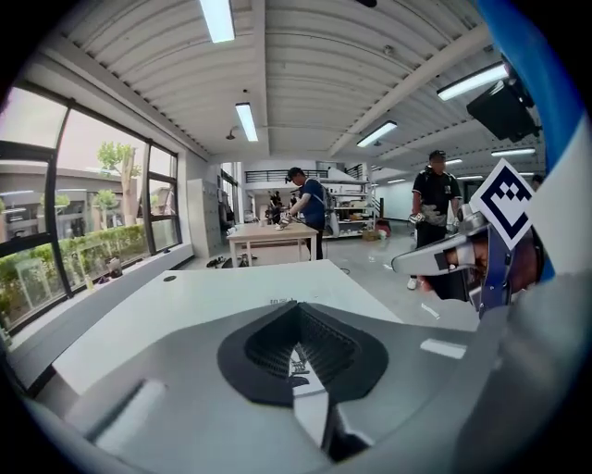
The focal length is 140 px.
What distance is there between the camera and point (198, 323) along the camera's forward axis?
0.250 m

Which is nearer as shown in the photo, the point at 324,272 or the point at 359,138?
the point at 324,272

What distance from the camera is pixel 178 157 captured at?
2.485 meters

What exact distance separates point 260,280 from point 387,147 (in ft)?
17.108

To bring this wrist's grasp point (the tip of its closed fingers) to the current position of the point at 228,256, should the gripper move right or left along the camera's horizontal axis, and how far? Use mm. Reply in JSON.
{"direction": "left", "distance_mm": 1546}

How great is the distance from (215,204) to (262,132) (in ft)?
7.231

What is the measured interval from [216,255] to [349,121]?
4345 mm

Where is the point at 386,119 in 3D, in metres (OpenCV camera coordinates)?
(1.956, -2.473, 2.188)

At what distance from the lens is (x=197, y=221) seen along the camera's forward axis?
2.839 m

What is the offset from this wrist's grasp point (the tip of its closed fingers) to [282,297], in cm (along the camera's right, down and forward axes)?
(-4.3, 12.0, 24.9)

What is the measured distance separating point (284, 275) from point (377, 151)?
5.339m

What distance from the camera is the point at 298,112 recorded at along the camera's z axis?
2179mm

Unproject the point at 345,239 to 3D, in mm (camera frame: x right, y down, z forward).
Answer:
(1577, 164, 4264)

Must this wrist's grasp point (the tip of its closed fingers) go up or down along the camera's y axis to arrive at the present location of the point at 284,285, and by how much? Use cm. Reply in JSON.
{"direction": "down", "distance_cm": 11.1}

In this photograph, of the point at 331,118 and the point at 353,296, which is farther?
the point at 331,118

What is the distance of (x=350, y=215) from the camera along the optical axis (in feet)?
14.042

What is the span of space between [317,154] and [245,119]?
2.940 m

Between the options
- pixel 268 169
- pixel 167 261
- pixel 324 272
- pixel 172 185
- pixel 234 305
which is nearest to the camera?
pixel 234 305

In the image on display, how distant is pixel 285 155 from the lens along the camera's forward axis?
13.483 feet

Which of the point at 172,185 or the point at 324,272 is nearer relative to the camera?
the point at 324,272

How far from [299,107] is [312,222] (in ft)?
7.103

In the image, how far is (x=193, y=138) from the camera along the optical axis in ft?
8.220

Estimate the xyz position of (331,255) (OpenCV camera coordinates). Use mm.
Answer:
(793, 482, 2996)

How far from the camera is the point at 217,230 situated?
3.606 metres

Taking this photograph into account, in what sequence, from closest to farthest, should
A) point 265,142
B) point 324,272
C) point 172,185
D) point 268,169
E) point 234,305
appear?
point 234,305 → point 324,272 → point 172,185 → point 265,142 → point 268,169

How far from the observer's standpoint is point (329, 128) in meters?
2.758

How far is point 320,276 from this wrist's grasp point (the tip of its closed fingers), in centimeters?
40.0
